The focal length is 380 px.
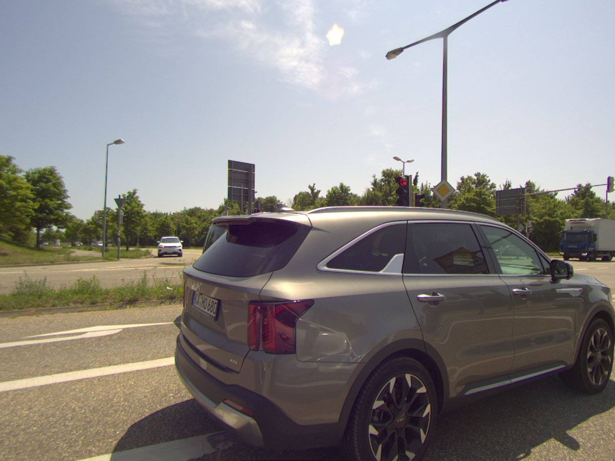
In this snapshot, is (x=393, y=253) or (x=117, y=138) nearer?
(x=393, y=253)

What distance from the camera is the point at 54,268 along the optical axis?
1382 centimetres

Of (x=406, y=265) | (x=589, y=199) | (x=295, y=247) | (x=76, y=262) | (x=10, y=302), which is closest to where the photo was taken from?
(x=295, y=247)

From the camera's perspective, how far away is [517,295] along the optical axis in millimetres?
3064

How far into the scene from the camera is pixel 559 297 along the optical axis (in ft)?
11.4

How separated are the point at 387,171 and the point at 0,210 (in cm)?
5489

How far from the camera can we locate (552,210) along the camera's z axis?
57.4 meters

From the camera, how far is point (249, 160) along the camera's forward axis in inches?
1097

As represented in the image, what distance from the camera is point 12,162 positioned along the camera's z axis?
26598mm

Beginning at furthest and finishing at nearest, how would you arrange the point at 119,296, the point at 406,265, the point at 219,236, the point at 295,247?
the point at 119,296 > the point at 406,265 > the point at 219,236 > the point at 295,247

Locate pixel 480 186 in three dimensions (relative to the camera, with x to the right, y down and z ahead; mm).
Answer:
(24493, -6049, 55043)

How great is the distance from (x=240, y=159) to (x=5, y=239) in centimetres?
2221

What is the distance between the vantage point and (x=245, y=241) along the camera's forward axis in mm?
2231

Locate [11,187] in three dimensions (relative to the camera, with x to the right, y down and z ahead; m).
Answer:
(-21.48, -3.00, 26.45)

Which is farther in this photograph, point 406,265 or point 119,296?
point 119,296

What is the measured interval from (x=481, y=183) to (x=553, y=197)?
35.1 feet

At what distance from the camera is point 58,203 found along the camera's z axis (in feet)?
114

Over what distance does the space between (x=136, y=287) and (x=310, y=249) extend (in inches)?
251

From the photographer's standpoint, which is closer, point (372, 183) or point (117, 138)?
point (117, 138)

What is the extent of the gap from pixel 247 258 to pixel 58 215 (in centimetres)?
3935

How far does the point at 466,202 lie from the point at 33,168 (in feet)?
169

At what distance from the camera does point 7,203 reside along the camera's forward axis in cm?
2507

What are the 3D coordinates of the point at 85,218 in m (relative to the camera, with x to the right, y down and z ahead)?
(-34.58, -1.85, 57.38)
